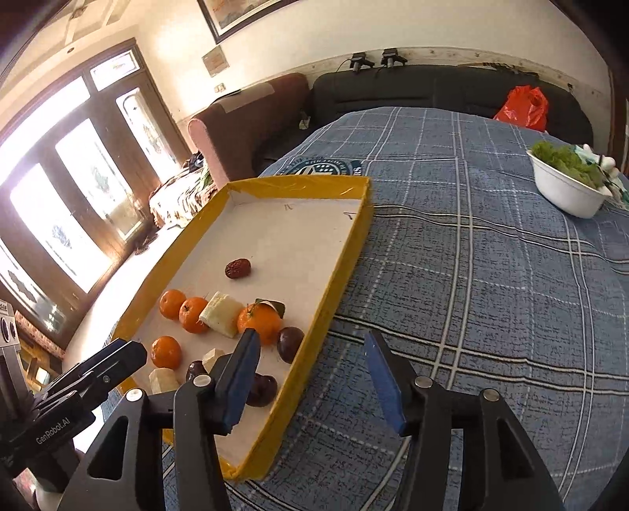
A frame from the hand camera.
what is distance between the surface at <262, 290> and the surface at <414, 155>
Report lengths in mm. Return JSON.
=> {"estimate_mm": 330}
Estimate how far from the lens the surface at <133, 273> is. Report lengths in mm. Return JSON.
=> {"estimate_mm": 2023}
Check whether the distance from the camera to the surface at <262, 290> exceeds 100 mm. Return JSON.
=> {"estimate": true}
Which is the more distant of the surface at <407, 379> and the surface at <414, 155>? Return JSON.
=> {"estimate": "surface at <414, 155>"}
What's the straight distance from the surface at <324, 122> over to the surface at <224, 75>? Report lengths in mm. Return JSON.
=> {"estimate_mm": 1353}
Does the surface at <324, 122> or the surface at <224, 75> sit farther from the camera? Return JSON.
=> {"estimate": "surface at <224, 75>"}
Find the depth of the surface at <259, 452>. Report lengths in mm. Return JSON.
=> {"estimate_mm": 115}
